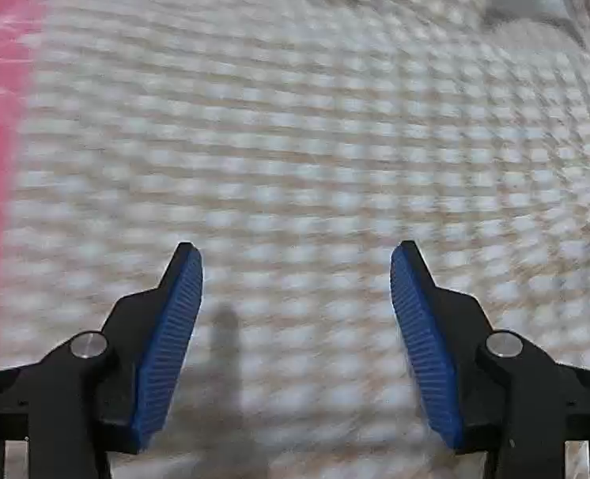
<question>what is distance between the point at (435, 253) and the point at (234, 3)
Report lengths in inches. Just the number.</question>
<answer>6.1</answer>
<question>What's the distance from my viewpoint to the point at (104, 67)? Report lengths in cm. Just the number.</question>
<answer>17.9</answer>
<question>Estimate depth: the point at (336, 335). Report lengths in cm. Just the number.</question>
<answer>15.0</answer>
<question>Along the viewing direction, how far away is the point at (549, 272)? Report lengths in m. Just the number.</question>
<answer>0.162</answer>
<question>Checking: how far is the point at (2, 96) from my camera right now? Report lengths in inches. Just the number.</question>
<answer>7.8</answer>
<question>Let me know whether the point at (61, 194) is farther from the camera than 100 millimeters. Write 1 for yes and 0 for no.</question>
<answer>1</answer>
